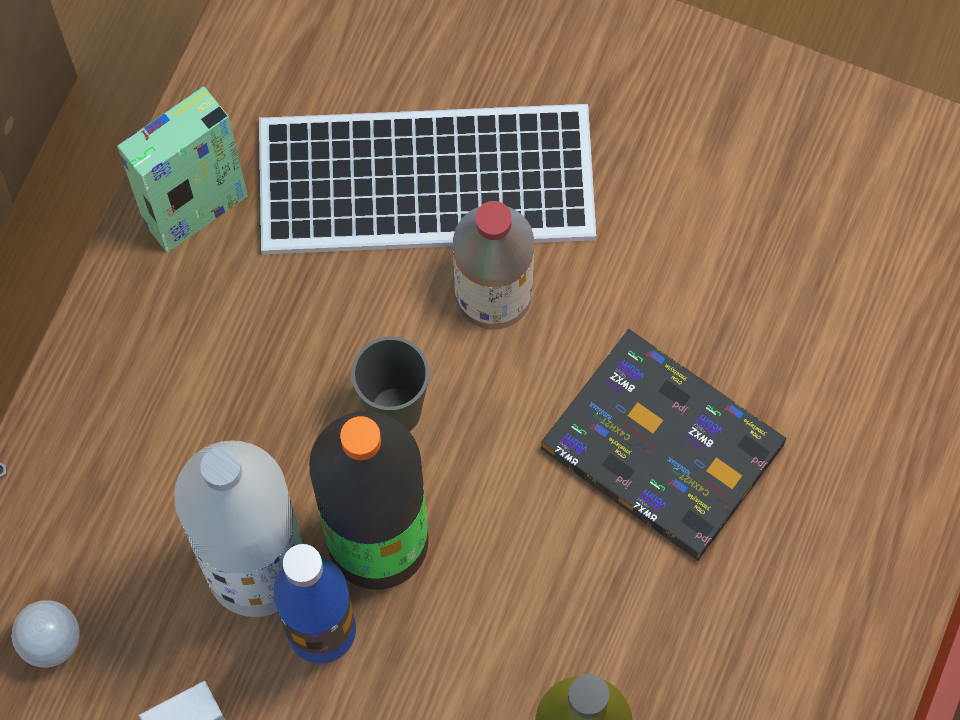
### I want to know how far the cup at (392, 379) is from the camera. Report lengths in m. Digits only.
2.28

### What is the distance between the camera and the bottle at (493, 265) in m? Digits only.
2.19

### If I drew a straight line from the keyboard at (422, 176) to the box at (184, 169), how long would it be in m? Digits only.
0.24

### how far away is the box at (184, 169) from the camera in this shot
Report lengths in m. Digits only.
2.22

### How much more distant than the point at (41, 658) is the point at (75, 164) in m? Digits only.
1.07

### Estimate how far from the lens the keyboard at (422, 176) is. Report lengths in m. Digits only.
2.35

